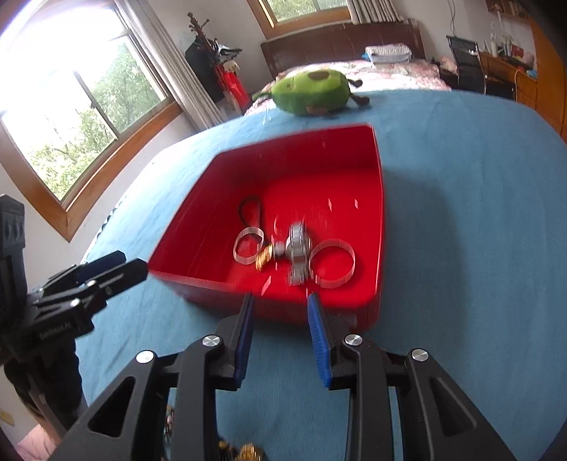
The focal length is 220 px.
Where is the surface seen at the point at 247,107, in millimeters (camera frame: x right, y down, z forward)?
(-376, -1319, 2116)

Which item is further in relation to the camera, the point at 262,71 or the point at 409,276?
the point at 262,71

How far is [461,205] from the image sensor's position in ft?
0.664

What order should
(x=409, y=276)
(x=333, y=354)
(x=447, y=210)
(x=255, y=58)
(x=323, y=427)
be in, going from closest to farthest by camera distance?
(x=333, y=354) < (x=323, y=427) < (x=409, y=276) < (x=447, y=210) < (x=255, y=58)

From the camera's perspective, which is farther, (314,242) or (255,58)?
(255,58)

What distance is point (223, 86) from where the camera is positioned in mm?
1954

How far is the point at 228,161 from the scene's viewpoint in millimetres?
355

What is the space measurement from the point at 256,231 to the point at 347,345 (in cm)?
23.2

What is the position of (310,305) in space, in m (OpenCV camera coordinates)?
(0.013, 0.038, 0.107)

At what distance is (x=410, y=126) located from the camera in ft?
1.063

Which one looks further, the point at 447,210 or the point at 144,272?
the point at 447,210

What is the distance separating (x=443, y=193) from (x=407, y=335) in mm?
177

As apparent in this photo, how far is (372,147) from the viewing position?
26.5 cm

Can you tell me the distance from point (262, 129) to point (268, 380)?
522 mm

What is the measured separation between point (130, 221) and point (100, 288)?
1.659 feet

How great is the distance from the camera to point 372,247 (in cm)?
21.9

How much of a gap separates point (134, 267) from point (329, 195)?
0.789 ft

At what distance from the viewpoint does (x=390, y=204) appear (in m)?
0.244

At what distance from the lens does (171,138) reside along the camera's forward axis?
1653 mm

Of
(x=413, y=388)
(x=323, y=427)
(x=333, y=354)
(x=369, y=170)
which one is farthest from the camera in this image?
(x=369, y=170)

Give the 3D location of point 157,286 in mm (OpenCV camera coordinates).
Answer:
(-196, 85, 301)

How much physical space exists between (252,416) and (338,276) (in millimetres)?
160

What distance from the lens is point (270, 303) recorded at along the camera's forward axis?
0.536 ft
